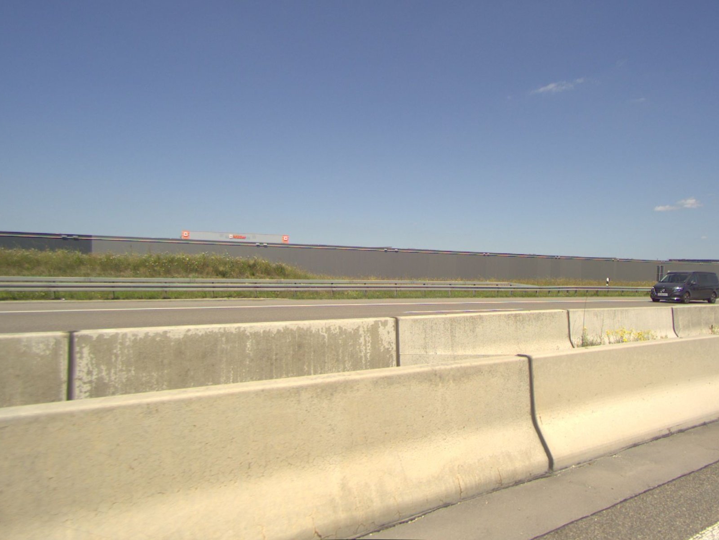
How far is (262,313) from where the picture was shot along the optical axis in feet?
42.7

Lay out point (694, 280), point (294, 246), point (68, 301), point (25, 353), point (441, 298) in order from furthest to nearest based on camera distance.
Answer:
point (294, 246) → point (694, 280) → point (441, 298) → point (68, 301) → point (25, 353)

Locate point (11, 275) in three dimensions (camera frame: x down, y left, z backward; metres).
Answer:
(0.20, 13.27, -17.31)

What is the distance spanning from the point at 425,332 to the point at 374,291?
19113mm

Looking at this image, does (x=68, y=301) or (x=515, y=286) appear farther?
(x=515, y=286)

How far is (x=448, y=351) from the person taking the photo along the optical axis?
6.11 meters

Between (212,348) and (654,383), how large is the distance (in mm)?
4579

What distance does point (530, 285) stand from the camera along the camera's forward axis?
30494mm

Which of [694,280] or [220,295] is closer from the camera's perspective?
[220,295]

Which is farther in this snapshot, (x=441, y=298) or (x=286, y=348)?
(x=441, y=298)

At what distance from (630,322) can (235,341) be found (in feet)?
24.9

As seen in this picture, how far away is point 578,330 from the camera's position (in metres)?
7.59

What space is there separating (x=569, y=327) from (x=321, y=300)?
12.9m

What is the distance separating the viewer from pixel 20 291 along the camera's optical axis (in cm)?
1786

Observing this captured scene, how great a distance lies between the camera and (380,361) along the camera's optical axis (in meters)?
5.55

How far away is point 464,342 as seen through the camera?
246 inches

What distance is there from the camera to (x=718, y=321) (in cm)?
1048

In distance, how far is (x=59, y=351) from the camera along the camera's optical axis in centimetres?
398

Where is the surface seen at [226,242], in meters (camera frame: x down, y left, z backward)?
(-3.66, 18.69, -62.91)

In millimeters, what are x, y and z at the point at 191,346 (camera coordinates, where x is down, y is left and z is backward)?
(740, 1682, -4491)

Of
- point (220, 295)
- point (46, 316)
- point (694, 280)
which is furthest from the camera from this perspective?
point (694, 280)

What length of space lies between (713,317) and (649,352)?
804 centimetres

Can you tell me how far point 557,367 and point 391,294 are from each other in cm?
2061
